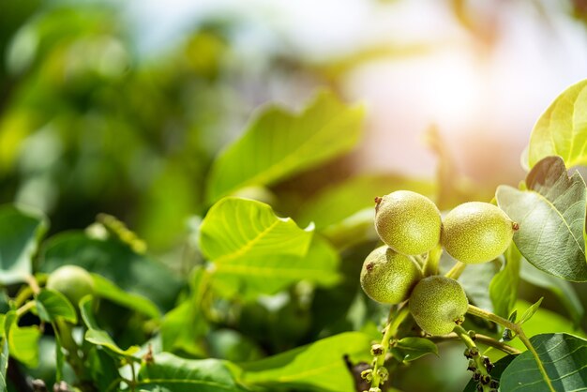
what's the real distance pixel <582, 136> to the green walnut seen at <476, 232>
approximately 9.5 centimeters
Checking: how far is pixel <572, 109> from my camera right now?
approximately 54.9 centimeters
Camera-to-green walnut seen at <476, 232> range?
approximately 50.2 centimeters
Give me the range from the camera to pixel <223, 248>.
approximately 64.6 centimeters
